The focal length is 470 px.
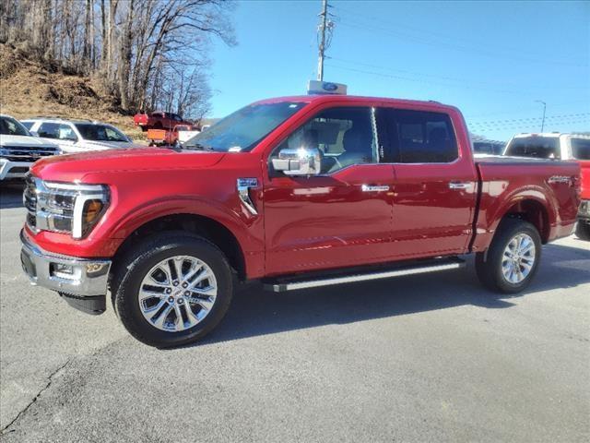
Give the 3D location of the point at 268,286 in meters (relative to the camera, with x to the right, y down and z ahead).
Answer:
(-0.21, 0.53, 3.87)

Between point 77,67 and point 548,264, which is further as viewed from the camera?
point 77,67

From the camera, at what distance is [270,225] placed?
3.83m

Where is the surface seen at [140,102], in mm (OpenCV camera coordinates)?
(-12986, -9963, 39875)

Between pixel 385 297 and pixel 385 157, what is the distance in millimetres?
1531

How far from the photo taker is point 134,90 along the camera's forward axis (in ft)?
129

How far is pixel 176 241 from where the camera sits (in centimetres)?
351

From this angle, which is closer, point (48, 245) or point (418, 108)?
point (48, 245)

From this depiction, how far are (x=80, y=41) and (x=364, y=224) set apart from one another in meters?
46.2

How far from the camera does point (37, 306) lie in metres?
4.30

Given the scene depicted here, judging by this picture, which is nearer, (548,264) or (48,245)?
(48,245)

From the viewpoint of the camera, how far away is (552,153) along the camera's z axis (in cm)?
1042

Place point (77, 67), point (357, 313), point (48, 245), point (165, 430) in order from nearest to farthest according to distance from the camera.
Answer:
point (165, 430)
point (48, 245)
point (357, 313)
point (77, 67)

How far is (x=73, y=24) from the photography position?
41594 millimetres

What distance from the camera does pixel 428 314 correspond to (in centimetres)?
460

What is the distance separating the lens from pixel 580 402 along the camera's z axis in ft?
10.3

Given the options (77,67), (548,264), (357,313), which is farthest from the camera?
(77,67)

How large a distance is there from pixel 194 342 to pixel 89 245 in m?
1.10

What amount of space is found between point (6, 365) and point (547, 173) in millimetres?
5575

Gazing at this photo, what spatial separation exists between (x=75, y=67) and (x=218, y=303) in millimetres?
40796

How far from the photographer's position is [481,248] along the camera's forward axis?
16.8 feet

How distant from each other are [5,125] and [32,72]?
25.9m

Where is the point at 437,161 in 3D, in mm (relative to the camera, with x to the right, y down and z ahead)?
(1428, -605, 4754)
